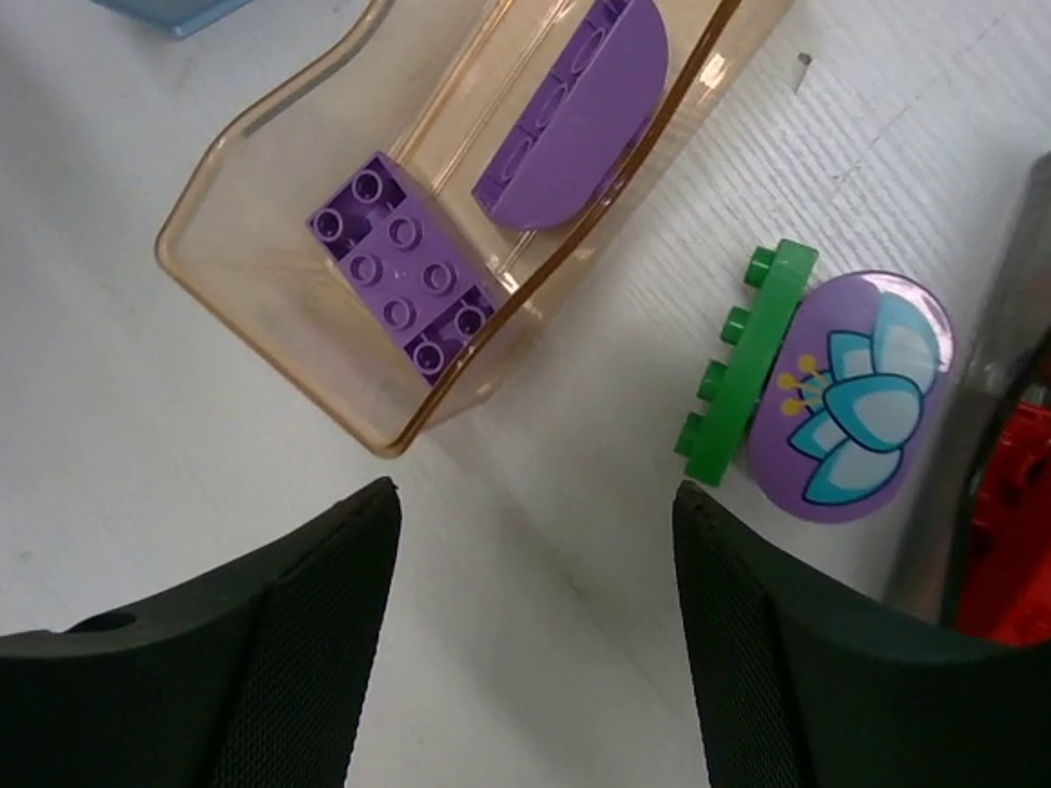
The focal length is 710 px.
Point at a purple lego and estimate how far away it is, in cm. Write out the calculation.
Pixel: (597, 98)
Endpoints: (512, 227), (656, 9)
Size in pixels = sqrt((656 - 512)^2 + (227 - 9)^2) = 261 px
True size ≈ 6.1 cm
Depth = focal length * true size / size in pixels = 710 * 6.1 / 261 = 16.6 cm
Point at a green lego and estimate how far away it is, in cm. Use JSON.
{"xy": [731, 388], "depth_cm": 17.7}
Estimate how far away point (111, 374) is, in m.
0.258
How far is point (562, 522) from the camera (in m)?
0.227
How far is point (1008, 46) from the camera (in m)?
0.180
